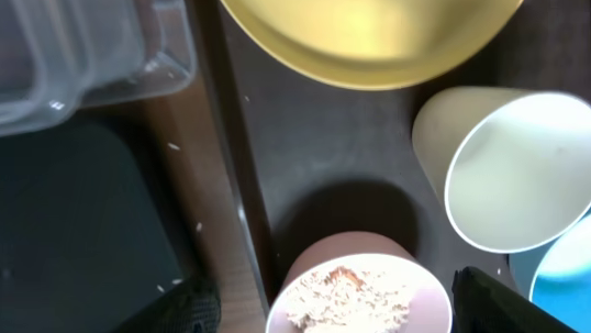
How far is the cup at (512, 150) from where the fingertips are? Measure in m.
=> 0.161 m
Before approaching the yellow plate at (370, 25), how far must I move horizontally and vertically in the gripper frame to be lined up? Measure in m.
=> right by 0.022 m, up by 0.052 m
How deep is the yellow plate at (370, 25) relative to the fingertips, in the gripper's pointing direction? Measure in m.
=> 0.149 m
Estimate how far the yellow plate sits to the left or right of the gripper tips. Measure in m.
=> right by 0.022 m
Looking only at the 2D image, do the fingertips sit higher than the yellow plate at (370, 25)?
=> no
